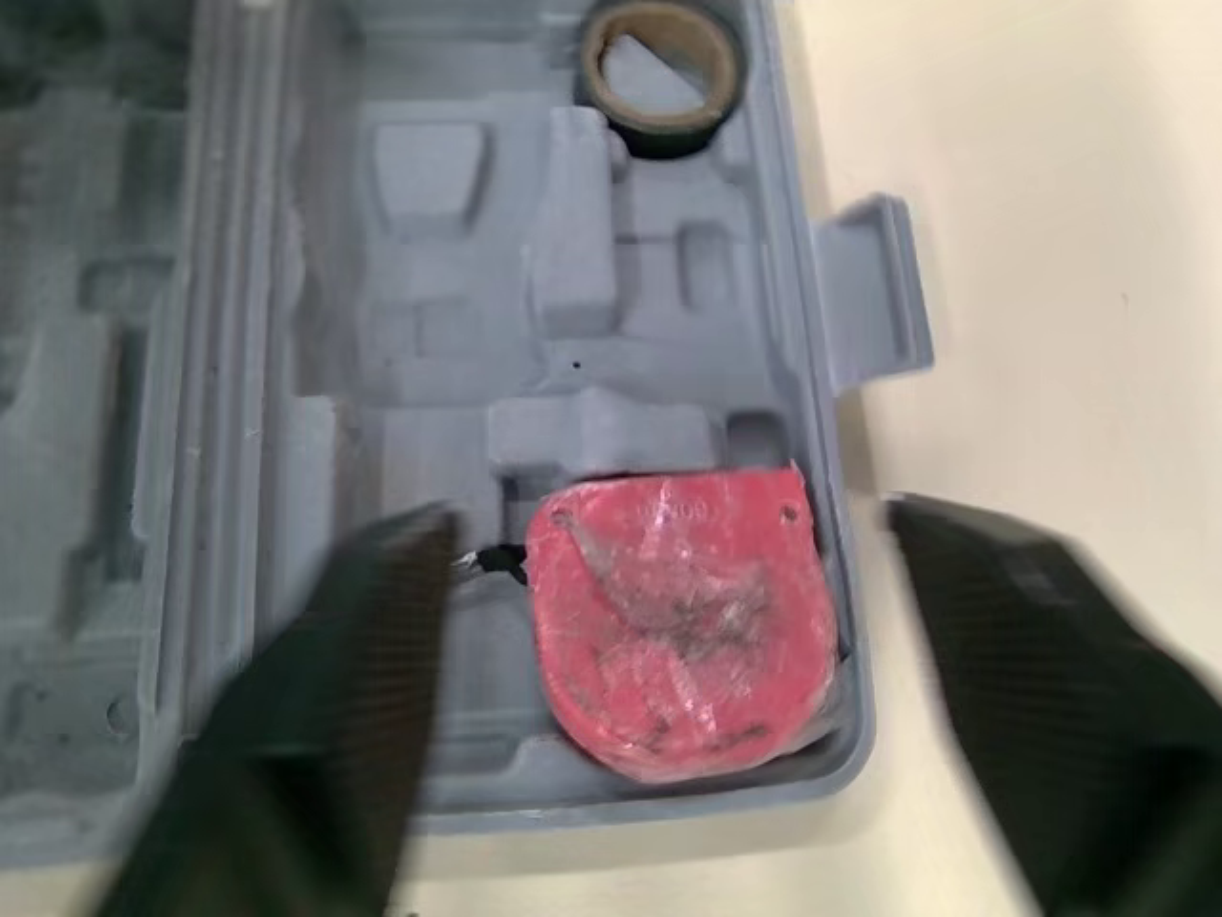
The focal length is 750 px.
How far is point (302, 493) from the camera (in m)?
0.15
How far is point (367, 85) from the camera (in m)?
0.18
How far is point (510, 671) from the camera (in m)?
0.15
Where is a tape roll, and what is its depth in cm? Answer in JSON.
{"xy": [659, 65], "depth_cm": 18.5}
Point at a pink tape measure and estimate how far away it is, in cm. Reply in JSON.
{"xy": [678, 621], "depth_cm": 14.0}
